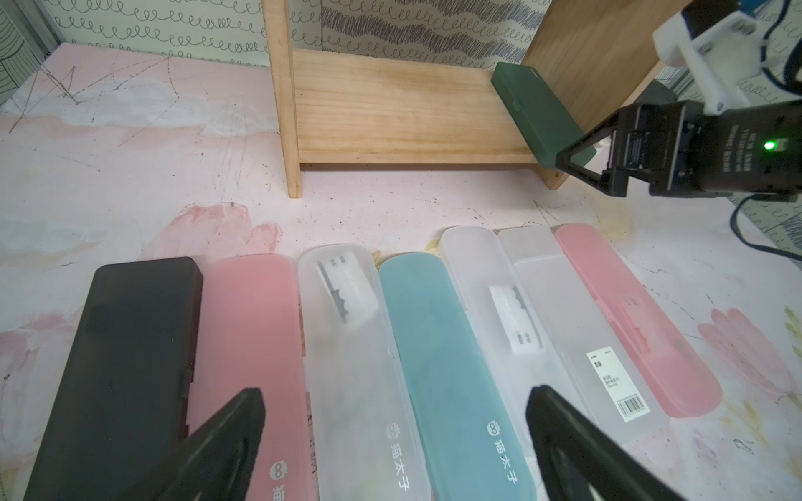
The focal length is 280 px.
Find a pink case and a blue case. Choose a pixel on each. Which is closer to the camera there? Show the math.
Pink case: at (681, 380), depth: about 28.9 cm
Blue case: at (477, 466), depth: about 20.8 cm
Depths: 20.8 < 28.9
Closer: blue case
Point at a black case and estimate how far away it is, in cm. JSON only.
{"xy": [115, 428], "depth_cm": 17.7}
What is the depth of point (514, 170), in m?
0.45
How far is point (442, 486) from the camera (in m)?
0.20
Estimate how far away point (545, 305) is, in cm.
30.9
